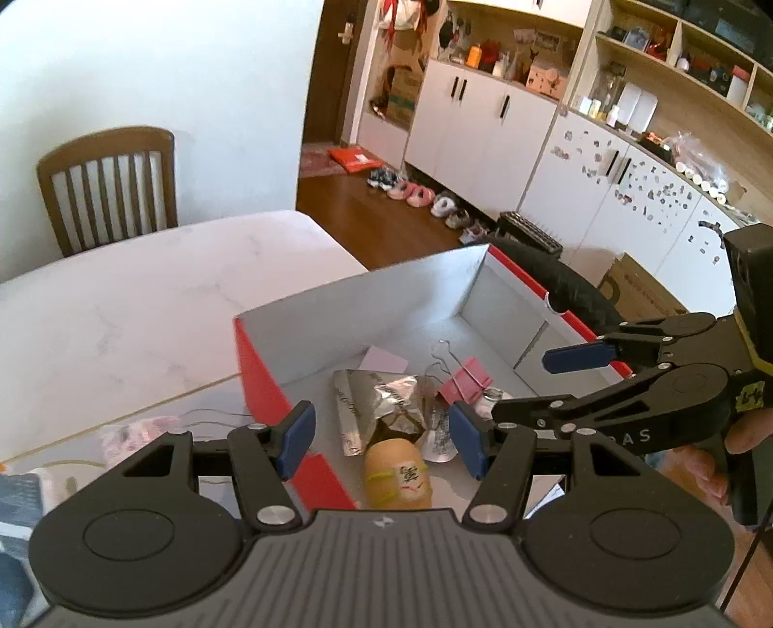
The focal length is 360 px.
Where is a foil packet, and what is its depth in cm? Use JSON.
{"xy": [379, 406], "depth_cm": 28.5}
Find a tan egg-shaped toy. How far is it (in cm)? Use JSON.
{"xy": [395, 469], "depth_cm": 24.1}
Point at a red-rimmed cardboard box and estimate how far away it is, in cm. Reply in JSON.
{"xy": [468, 297], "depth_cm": 42.9}
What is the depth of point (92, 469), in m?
0.22
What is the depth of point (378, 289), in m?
0.32
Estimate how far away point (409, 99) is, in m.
2.19
